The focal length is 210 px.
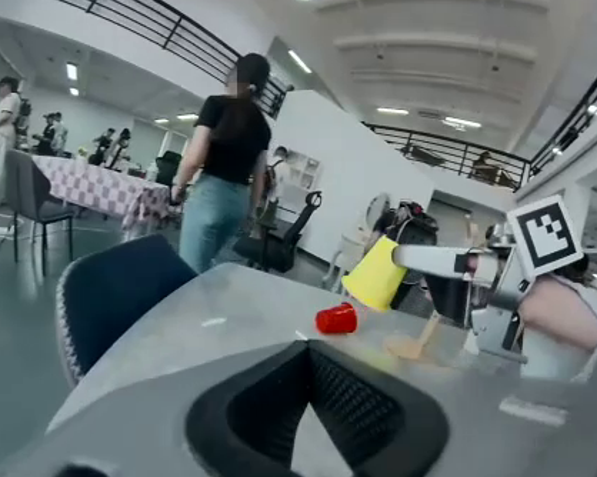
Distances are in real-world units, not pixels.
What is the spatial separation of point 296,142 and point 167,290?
4754mm

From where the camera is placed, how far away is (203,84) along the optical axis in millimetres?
3400

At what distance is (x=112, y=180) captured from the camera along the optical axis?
1.238m

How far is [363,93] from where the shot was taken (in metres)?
7.232

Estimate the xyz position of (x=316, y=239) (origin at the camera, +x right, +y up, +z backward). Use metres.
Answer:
(0.354, -0.013, -4.240)

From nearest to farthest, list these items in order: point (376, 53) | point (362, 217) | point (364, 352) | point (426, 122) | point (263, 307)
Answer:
1. point (364, 352)
2. point (263, 307)
3. point (362, 217)
4. point (376, 53)
5. point (426, 122)

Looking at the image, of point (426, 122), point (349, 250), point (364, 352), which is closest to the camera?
point (364, 352)

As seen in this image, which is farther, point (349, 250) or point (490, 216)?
point (490, 216)

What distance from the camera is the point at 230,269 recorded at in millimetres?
630

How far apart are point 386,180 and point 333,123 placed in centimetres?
170.3

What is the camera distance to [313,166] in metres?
4.044

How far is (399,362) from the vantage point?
41.4 centimetres

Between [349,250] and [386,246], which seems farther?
[349,250]

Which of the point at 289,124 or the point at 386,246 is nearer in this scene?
the point at 386,246

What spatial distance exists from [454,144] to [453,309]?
6184 millimetres

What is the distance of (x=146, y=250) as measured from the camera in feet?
1.207

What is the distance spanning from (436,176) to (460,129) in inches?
168.32

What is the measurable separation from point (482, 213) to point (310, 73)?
6.336 m

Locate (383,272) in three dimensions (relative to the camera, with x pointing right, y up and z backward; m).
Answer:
(0.097, -0.039, -0.234)

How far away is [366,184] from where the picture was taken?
12.484ft

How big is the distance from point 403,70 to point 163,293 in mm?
7987

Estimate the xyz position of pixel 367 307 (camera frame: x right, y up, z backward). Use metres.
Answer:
(0.234, -0.236, -0.693)

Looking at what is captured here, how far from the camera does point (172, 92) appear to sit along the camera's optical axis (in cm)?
339.6
